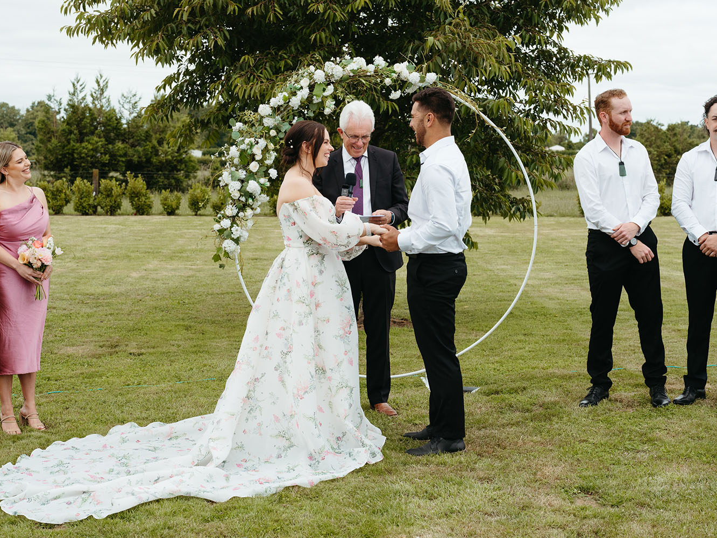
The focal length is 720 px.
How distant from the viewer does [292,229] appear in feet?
16.1

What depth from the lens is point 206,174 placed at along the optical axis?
128 ft

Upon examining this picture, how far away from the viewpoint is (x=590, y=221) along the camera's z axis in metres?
5.58

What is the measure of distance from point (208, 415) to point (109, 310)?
656 centimetres

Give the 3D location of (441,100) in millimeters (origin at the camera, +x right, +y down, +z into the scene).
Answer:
(542, -1092, 4704)

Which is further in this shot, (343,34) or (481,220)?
(481,220)

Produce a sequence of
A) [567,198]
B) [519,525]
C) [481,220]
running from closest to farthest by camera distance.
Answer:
[519,525] < [481,220] < [567,198]

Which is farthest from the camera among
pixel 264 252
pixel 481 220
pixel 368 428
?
pixel 481 220

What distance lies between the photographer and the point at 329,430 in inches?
193

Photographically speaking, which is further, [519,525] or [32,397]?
[32,397]

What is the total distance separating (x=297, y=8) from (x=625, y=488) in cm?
619

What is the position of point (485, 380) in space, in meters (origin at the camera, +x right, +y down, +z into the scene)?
(1.21, 1.06, 6.86)

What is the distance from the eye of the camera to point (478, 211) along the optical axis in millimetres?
9843

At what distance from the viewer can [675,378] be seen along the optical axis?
665cm

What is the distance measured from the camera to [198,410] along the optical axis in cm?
590

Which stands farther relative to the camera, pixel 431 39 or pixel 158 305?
pixel 158 305

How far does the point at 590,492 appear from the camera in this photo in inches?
163

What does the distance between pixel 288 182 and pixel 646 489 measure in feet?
9.40

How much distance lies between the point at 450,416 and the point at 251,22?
5718 mm

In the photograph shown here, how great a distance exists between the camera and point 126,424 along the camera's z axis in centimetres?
542

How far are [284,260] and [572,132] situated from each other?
199 inches

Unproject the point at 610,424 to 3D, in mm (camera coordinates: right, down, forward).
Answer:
(1846, 1136, 5309)

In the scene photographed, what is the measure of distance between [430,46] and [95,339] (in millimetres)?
5480
